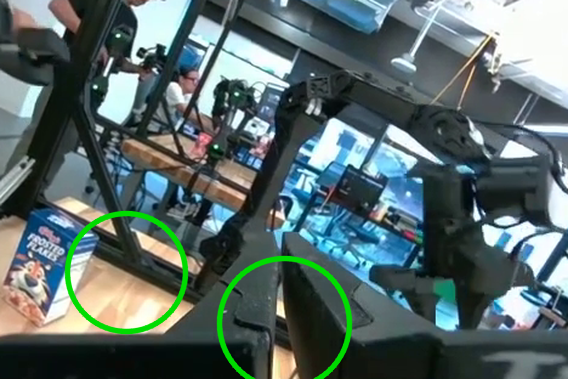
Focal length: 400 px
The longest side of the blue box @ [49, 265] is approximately 13.2 centimetres.
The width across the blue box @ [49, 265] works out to 8.3 centimetres.
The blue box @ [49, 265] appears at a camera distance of 46.2 centimetres.
